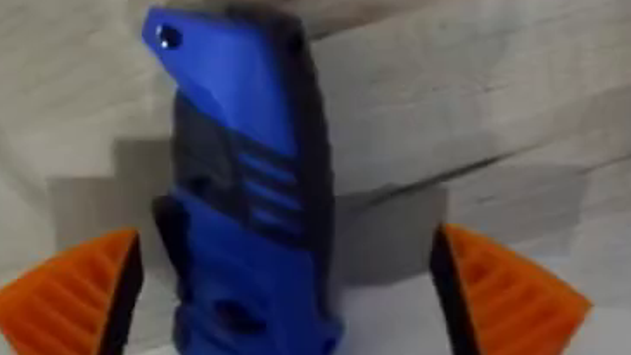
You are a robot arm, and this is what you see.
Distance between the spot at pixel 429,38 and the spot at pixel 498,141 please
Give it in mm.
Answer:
roughly 44 millimetres
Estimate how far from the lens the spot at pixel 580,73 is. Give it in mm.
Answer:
That's 217 millimetres.
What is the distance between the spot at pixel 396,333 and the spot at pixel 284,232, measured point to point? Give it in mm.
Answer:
The distance is about 86 millimetres.
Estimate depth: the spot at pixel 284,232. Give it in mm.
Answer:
Estimated at 182 millimetres.
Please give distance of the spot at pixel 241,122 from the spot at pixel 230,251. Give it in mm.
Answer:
Just about 39 millimetres.
